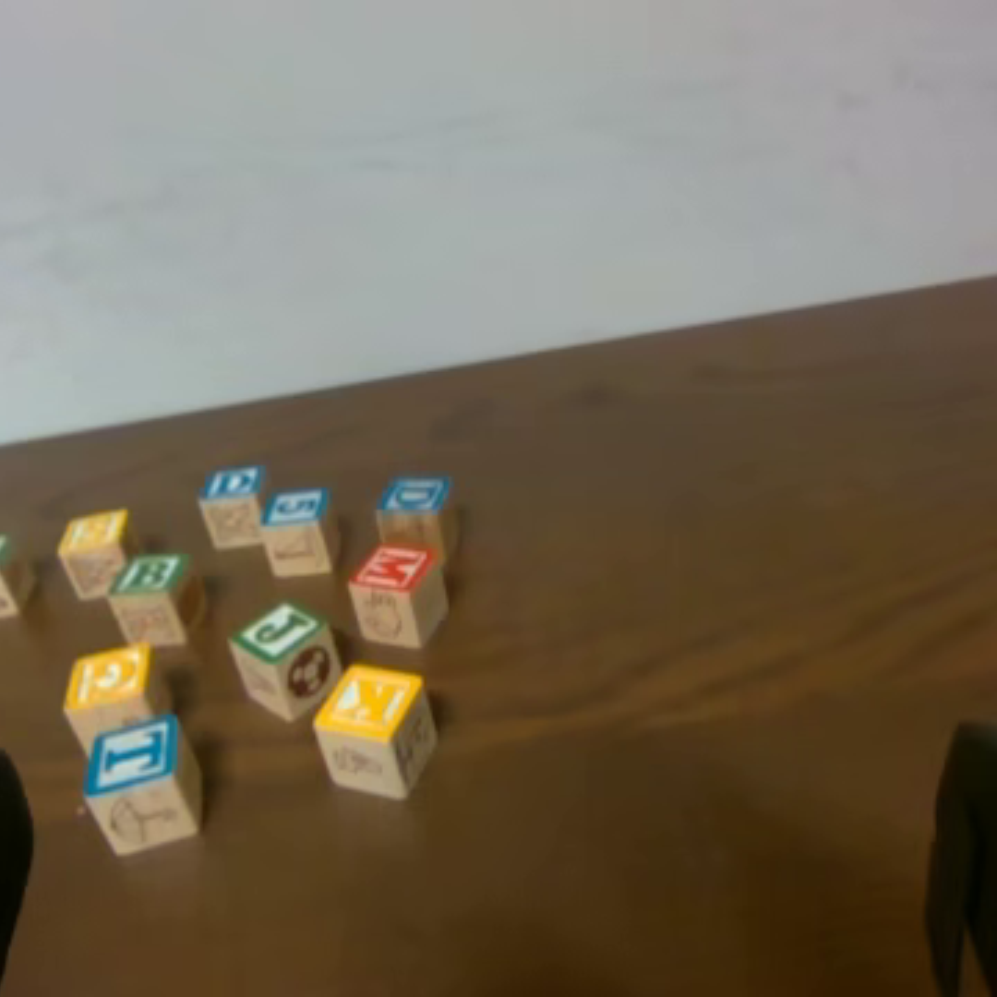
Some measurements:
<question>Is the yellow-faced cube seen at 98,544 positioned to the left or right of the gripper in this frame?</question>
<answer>Left.</answer>
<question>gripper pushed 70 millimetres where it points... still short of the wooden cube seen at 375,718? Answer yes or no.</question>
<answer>Yes.</answer>
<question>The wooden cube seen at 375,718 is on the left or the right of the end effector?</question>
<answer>Left.</answer>
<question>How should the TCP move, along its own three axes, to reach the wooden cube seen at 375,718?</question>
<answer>30 millimetres left / 122 millimetres down / 171 millimetres forward.</answer>
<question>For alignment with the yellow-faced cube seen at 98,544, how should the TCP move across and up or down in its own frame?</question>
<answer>177 millimetres left / 129 millimetres down.</answer>
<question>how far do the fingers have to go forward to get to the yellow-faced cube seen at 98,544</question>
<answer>309 millimetres.</answer>
